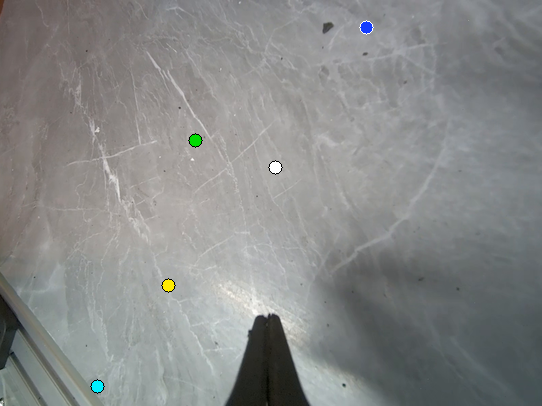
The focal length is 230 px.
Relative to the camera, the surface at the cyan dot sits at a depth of 19 cm.
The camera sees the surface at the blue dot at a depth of 14 cm.
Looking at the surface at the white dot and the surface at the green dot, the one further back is the surface at the green dot.
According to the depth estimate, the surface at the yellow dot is 17 cm from the camera.
